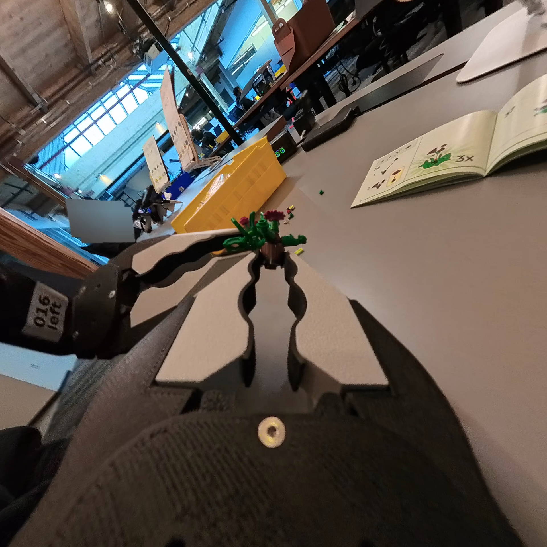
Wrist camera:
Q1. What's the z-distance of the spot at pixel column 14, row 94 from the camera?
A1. 3.860m

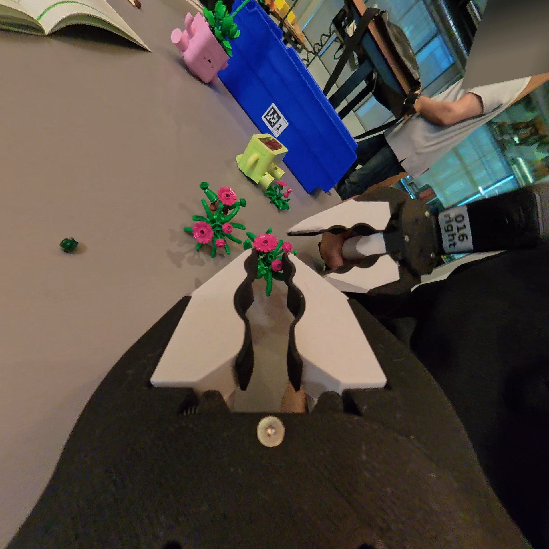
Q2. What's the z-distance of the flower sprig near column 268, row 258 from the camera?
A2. 0.150m

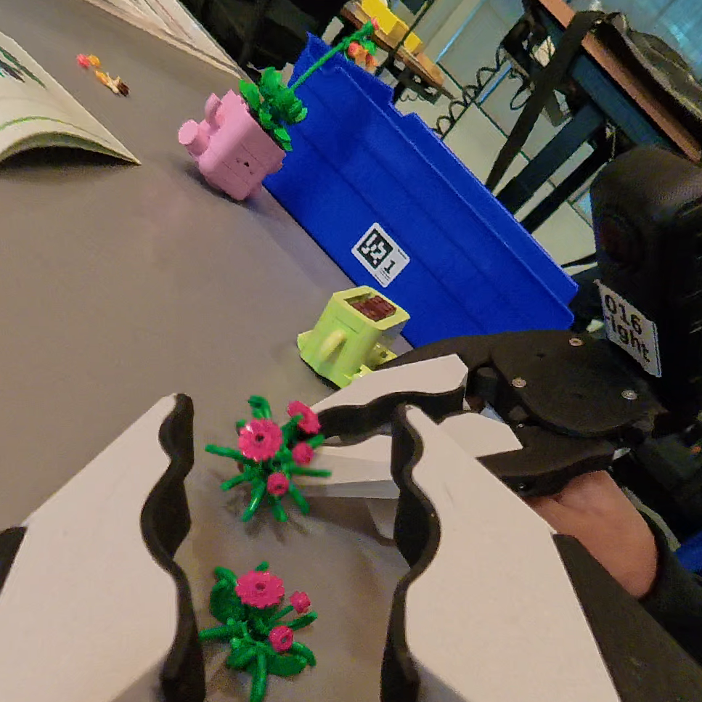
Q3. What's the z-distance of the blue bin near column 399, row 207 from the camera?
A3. 0.466m

